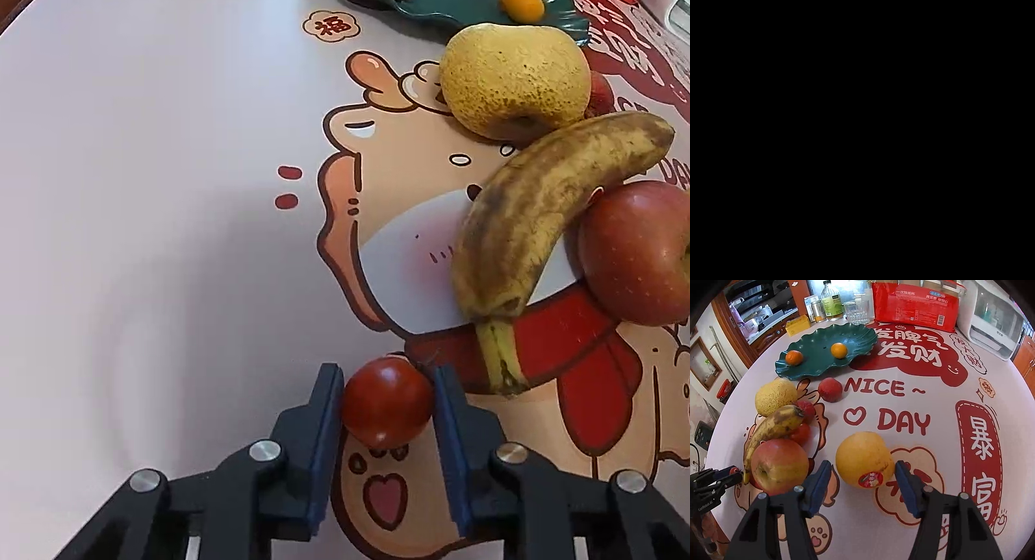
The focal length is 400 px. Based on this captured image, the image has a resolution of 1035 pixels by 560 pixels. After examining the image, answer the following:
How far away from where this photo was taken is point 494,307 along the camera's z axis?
0.410 ft

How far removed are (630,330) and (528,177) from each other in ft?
0.32

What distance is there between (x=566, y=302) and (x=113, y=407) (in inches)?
7.30

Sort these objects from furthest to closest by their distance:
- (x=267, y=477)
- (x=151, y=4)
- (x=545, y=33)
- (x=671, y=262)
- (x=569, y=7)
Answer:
(x=569, y=7) → (x=151, y=4) → (x=545, y=33) → (x=671, y=262) → (x=267, y=477)

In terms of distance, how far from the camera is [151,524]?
0.05 m

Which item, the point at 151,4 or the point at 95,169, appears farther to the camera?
the point at 151,4

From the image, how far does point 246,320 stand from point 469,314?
0.253 ft

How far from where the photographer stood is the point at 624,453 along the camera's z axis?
0.13 meters

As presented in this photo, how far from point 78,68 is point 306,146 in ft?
0.53

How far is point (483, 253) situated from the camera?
0.426 feet

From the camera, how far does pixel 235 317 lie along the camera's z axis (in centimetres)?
13.6

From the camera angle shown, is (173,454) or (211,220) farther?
(211,220)

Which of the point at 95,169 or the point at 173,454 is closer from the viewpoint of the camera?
the point at 173,454

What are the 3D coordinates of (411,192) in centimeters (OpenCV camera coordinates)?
(2.8, -3.7, 16.6)

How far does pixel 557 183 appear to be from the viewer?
0.13 metres

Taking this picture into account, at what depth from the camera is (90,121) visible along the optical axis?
16.1cm

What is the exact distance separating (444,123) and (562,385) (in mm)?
137

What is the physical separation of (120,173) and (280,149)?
0.07 metres

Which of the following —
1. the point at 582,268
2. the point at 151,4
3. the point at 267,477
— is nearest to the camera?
the point at 267,477

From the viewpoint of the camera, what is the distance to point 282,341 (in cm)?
13.5

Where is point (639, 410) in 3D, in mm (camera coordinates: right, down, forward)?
(135, 62, 141)

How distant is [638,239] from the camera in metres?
0.12

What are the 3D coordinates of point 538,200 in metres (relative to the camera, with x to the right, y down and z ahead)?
(0.069, -0.029, 0.131)
